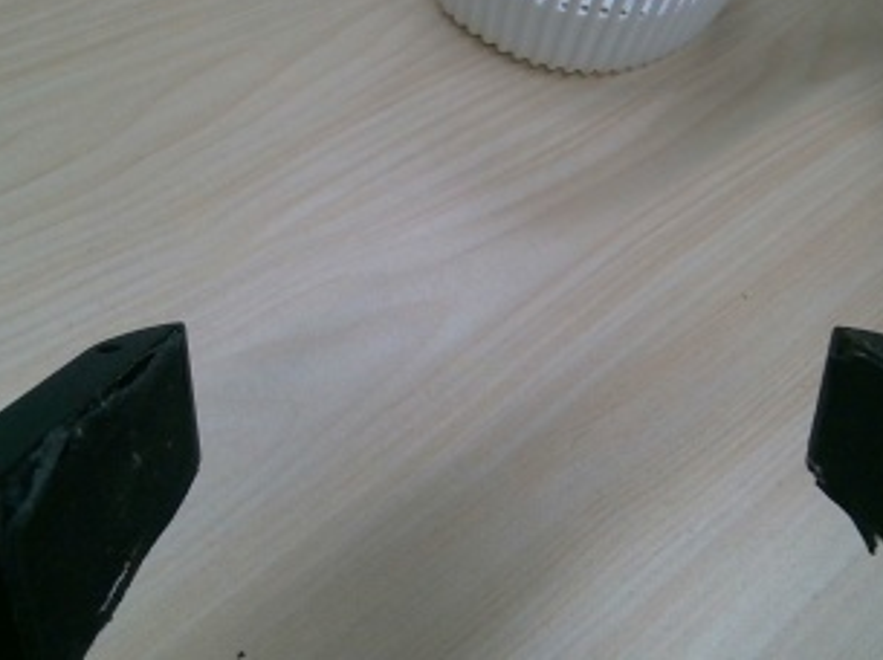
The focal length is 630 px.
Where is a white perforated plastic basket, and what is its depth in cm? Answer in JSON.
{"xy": [574, 15], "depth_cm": 23.4}
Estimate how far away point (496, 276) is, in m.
0.215
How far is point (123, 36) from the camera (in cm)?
24.8
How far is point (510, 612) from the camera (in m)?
0.168
